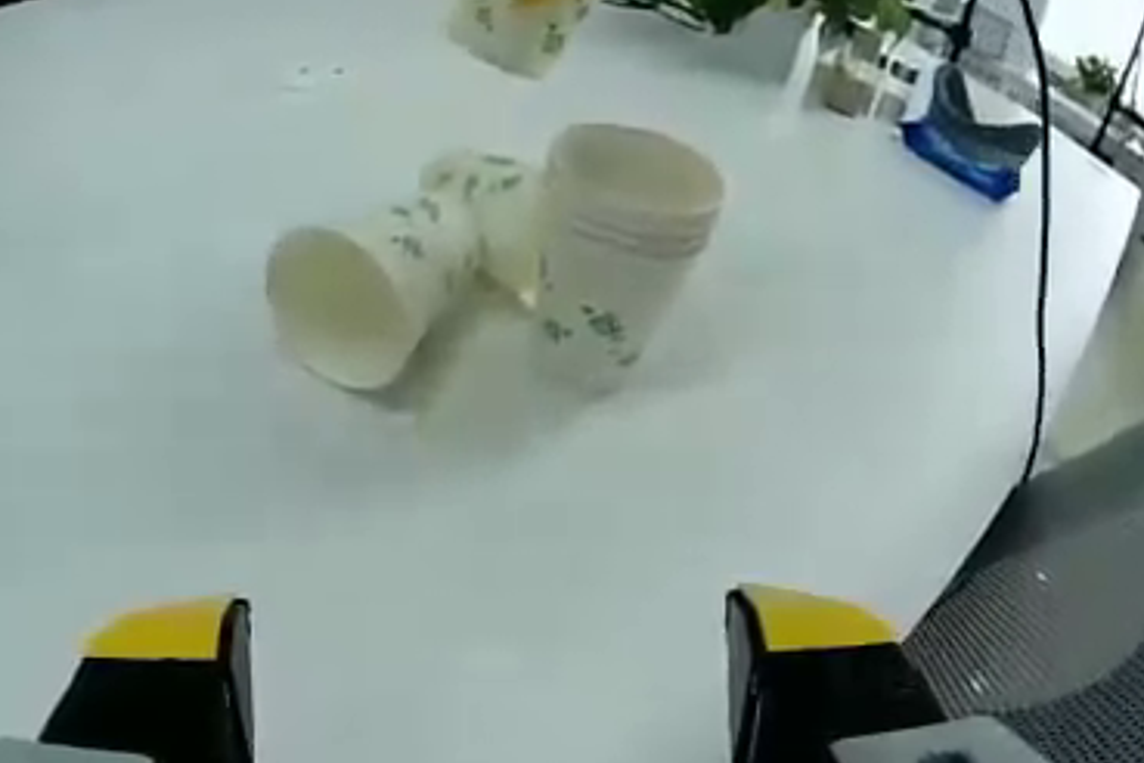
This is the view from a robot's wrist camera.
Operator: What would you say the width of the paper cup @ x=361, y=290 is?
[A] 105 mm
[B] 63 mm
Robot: [B]
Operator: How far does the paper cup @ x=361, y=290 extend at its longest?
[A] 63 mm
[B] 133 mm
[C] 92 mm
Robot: [C]
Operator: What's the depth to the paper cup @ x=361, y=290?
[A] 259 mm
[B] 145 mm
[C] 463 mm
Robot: [A]
